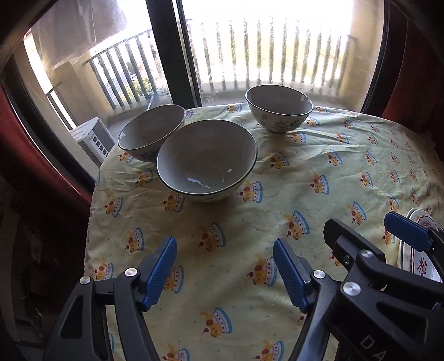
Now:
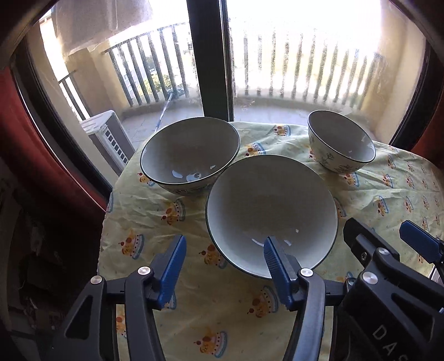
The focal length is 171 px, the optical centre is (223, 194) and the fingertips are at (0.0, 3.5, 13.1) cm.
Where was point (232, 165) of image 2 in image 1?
[176, 131]
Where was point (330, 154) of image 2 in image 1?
[263, 115]
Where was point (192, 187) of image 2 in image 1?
[150, 150]
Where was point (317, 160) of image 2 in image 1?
[263, 126]
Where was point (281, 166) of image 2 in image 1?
[213, 127]
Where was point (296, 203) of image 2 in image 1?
[228, 152]
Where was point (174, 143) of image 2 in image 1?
[143, 128]
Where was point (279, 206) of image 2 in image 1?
[215, 157]
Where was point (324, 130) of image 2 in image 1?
[266, 100]
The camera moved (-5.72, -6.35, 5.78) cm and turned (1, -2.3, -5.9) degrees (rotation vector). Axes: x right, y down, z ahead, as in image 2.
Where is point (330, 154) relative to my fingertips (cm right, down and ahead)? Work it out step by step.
Match in image 1: (263, 115)
Lens distortion: too large to triangulate
Depth ≈ 19.8 cm
Right of the camera ≈ 14.6 cm
Down from the camera ≈ -5.4 cm
Offset = (right, down, depth) - fingertips = (14.6, -5.4, 19.8) - (0.0, 3.5, 13.1) = (14.6, -8.9, 6.7) cm
If I closed now, would that point be between the fingertips? no
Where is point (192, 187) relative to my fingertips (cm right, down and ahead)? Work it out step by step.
Match in image 1: (150, 150)
Lens distortion: too large to triangulate
Depth ≈ 17.9 cm
Right of the camera = (x - centre x) × depth / focal length = (192 - 223) × 17.9 / 171 = -3.2 cm
Down from the camera = (y - centre y) × depth / focal length = (187 - 194) × 17.9 / 171 = -0.7 cm
Offset = (right, down, depth) - fingertips = (-3.2, -0.7, 17.9) - (0.0, 3.5, 13.1) = (-3.2, -4.2, 4.8) cm
If I closed now, would that point be between the fingertips? no
